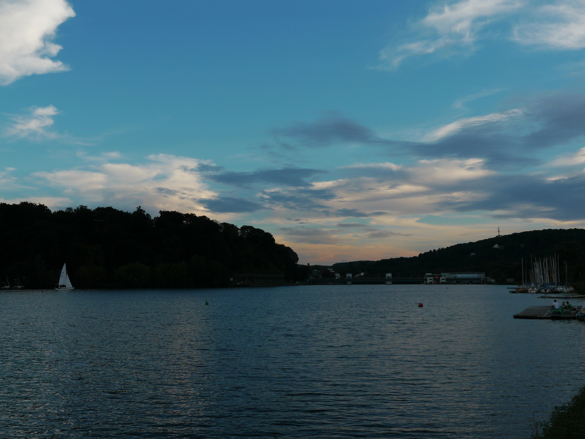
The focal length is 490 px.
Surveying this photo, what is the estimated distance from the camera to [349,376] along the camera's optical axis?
109 ft

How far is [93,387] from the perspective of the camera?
3039 centimetres

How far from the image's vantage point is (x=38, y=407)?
25859 mm

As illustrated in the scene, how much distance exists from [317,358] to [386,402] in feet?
47.2

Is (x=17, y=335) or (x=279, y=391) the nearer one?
(x=279, y=391)

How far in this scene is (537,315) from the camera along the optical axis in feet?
243

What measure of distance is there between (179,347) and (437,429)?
31248mm

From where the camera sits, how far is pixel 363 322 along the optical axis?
7469 cm

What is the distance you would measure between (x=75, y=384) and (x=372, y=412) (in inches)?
748

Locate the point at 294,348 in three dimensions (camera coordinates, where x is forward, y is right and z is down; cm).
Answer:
(4700, 21, 1228)

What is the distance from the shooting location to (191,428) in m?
22.2

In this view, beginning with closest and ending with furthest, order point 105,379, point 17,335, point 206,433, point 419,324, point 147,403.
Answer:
point 206,433
point 147,403
point 105,379
point 17,335
point 419,324

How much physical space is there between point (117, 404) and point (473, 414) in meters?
18.4

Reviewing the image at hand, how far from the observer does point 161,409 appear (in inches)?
1004

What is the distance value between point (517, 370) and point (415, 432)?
1678cm

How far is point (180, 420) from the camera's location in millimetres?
23594

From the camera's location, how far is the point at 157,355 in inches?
1687

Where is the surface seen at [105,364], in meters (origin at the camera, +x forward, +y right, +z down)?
(38.22, -14.53, 11.25)

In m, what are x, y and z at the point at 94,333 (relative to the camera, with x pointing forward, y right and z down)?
(58.81, -23.58, 13.62)

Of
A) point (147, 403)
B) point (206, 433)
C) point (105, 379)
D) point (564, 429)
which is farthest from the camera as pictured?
point (105, 379)

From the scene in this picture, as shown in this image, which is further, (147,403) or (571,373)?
(571,373)

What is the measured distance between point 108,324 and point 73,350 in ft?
84.8

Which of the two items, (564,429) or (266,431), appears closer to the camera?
(564,429)
